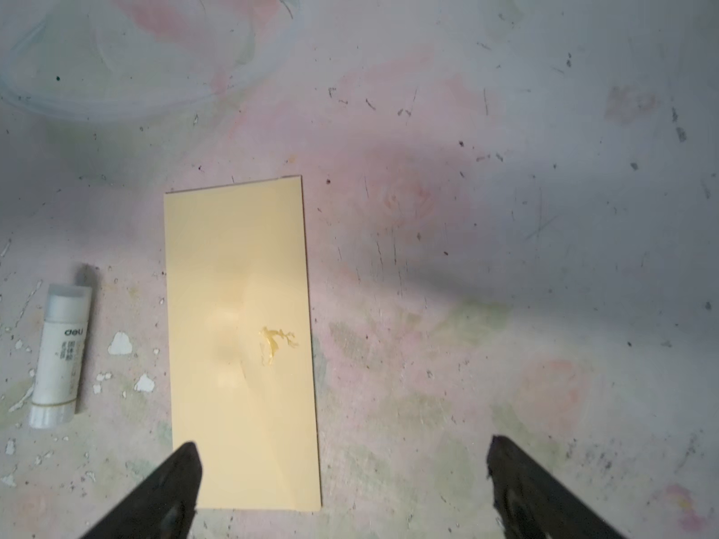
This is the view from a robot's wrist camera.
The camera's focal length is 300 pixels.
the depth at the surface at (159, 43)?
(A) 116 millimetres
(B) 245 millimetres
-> B
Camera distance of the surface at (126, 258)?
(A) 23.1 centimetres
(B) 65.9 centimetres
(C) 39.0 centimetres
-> A
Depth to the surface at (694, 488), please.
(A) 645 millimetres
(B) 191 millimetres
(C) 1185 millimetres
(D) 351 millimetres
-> B
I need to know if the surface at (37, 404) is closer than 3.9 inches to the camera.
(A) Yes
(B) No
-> B
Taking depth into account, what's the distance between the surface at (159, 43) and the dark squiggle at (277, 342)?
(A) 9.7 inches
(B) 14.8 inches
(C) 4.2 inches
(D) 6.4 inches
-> A
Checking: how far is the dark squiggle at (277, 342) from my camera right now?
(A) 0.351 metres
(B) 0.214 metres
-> B
